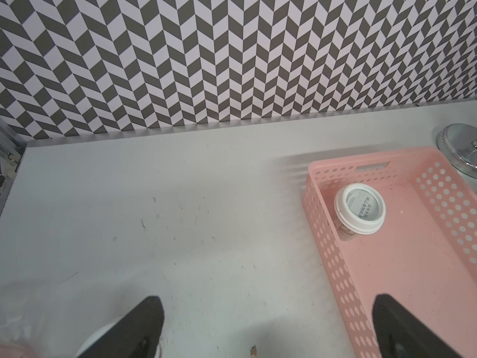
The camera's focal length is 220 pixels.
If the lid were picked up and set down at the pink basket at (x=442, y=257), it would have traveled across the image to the right.
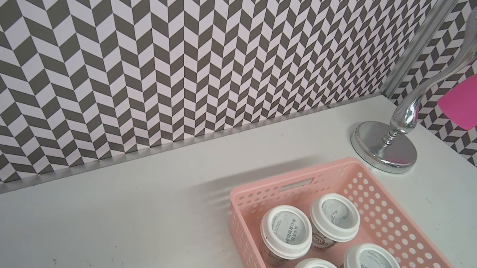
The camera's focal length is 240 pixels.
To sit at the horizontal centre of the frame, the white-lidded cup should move left.
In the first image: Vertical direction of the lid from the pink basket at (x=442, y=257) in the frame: up
